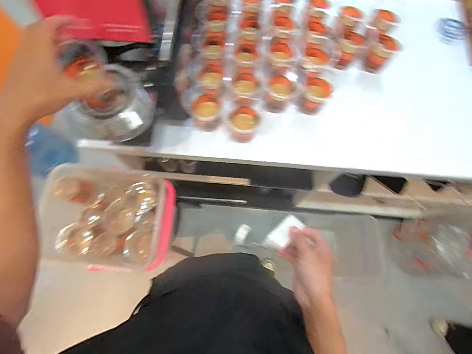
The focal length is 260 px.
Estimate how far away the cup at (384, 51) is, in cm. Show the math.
Edges: (394, 38), (364, 69)
Physical span ≈ 11.8 cm
Span in pixels = √((394 - 364)² + (69 - 38)²) = 43 px
Distance from the camera = focal length · physical span / span in pixels = 260 · 11.8 / 43 = 71.3 cm
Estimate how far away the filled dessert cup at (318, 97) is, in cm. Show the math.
Edges: (323, 78), (308, 114)
Physical span ≈ 10.1 cm
Span in pixels = √((323 - 308)² + (114 - 78)²) = 39 px
Distance from the camera = focal length · physical span / span in pixels = 260 · 10.1 / 39 = 67.3 cm
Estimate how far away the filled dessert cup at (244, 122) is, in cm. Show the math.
Edges: (244, 106), (244, 142)
Physical span ≈ 9.2 cm
Span in pixels = 142 - 106 = 36 px
Distance from the camera = focal length · physical span / span in pixels = 260 · 9.2 / 36 = 66.4 cm
